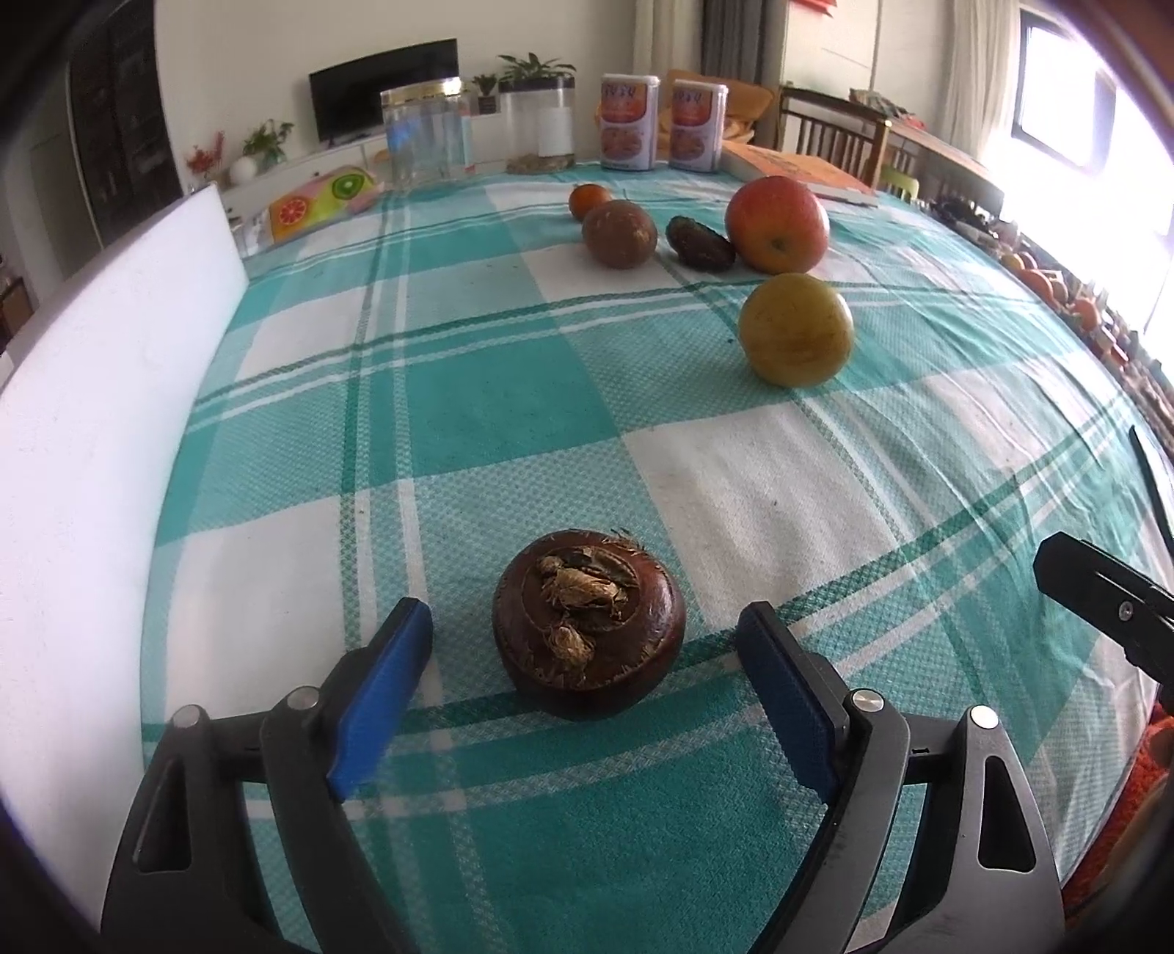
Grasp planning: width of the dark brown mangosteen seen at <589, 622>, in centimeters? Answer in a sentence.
Side to side, the width of the dark brown mangosteen seen at <589, 622> is about 4.4 cm.

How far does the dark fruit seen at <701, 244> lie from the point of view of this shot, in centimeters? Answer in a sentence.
Measured from the camera, the dark fruit seen at <701, 244> is 23.5 cm away.

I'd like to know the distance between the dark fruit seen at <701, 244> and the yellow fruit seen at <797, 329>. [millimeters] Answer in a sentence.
The distance separating the dark fruit seen at <701, 244> and the yellow fruit seen at <797, 329> is roughly 119 mm.

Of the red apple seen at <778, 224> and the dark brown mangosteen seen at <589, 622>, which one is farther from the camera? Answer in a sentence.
Given the dark brown mangosteen seen at <589, 622> and the red apple seen at <778, 224>, the farther one from the lens is the red apple.

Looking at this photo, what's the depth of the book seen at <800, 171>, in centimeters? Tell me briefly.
The depth of the book seen at <800, 171> is 41.8 cm.

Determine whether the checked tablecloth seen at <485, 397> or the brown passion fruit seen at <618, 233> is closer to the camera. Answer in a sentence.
Comparing how far the checked tablecloth seen at <485, 397> and the brown passion fruit seen at <618, 233> are from the camera, the nearer is the checked tablecloth.

